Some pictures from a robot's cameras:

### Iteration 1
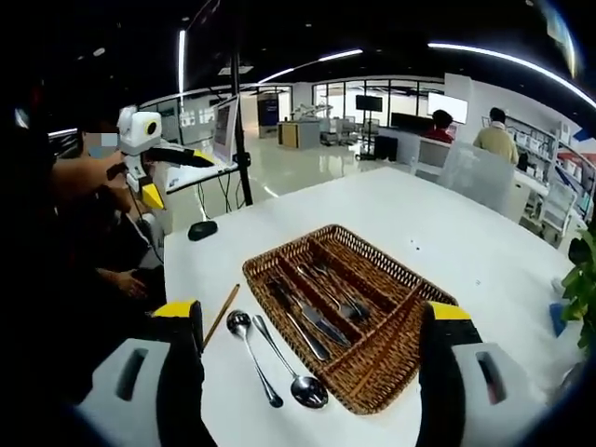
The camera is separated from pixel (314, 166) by 13 feet.

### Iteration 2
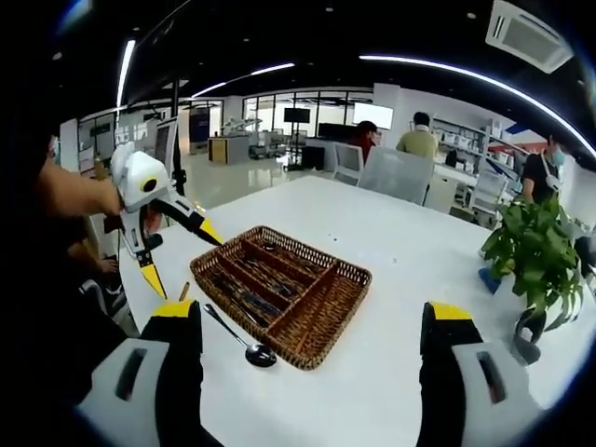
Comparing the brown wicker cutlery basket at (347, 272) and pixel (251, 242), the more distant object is pixel (251, 242).
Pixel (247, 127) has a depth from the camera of 19 feet.
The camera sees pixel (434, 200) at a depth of 8 feet.

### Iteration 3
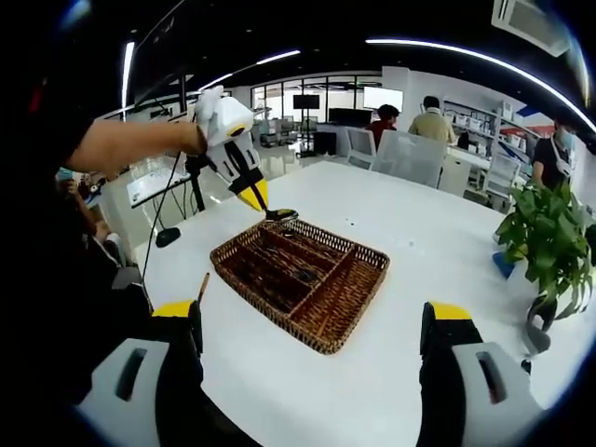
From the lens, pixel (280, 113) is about 19 feet away.
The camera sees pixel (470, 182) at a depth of 8 feet.
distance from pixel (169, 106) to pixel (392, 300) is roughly 26 feet
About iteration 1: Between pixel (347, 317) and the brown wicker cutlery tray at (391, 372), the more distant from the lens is pixel (347, 317).
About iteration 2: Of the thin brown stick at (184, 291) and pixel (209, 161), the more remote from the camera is pixel (209, 161).
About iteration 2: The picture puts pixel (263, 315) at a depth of 1 foot.
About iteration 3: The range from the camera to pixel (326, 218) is 2 feet.
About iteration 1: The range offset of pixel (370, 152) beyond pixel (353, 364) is 14 feet.
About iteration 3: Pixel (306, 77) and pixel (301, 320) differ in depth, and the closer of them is pixel (301, 320).
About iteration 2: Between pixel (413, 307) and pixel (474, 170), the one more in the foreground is pixel (413, 307).
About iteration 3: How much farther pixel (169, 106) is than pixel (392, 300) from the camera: 14 feet.
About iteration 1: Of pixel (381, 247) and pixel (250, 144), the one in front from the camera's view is pixel (381, 247).
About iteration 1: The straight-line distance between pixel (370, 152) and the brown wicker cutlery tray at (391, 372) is 16 feet.
